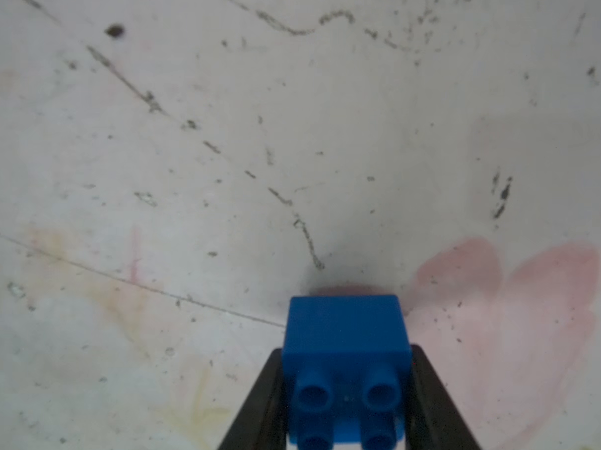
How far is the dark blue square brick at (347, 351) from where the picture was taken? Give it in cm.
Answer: about 8.1 centimetres
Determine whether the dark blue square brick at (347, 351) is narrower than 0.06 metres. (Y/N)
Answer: Y
